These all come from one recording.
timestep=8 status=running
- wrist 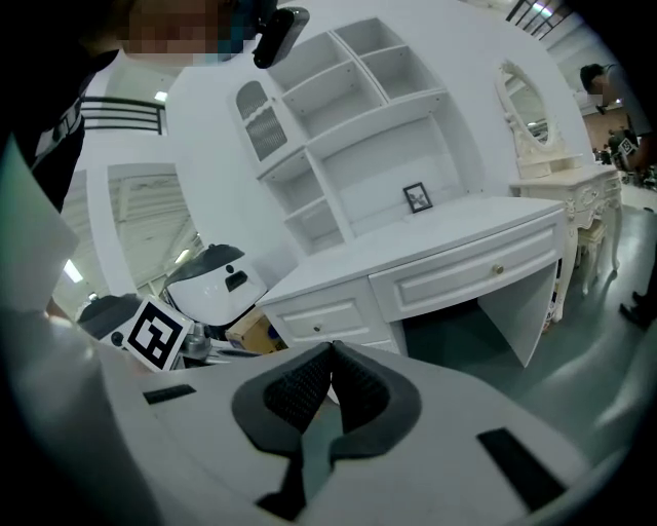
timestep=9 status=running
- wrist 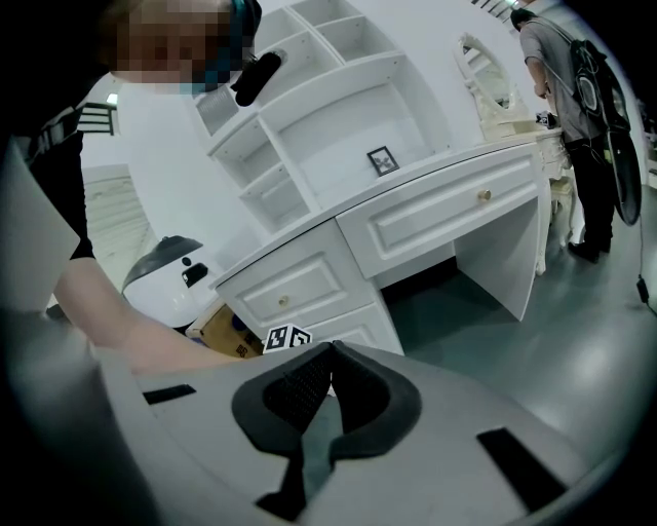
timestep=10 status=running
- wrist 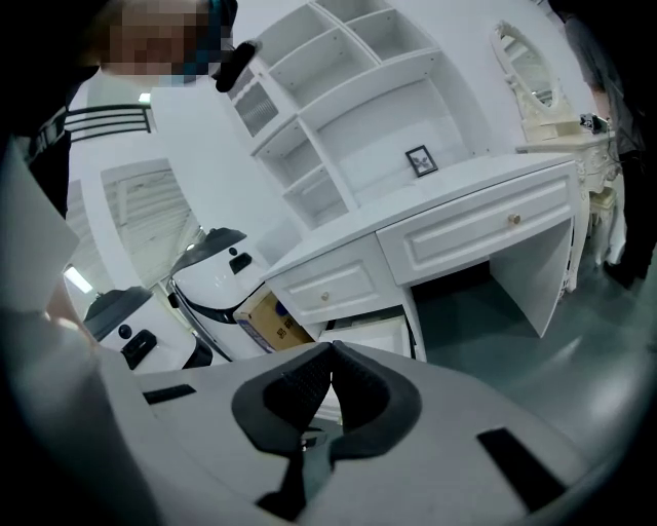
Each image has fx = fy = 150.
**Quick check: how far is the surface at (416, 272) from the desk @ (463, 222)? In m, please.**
0.153m

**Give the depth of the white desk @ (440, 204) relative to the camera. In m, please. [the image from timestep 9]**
0.254m

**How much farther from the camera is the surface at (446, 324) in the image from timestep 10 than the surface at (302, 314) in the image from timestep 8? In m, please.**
0.299m

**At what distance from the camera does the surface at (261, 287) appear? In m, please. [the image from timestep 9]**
0.370m

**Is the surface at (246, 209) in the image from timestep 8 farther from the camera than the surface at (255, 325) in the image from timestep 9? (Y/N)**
Y

